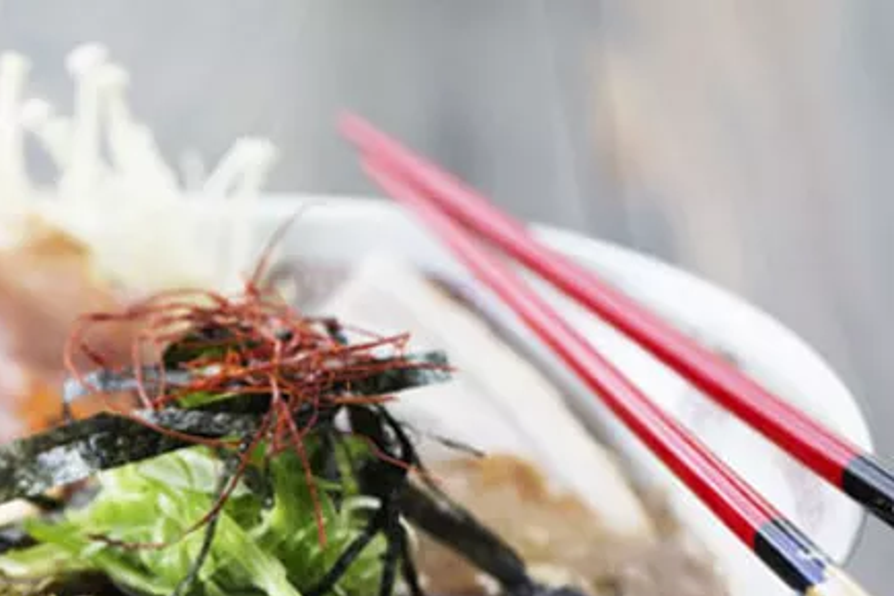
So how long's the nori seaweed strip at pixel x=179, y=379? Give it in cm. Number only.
6.8

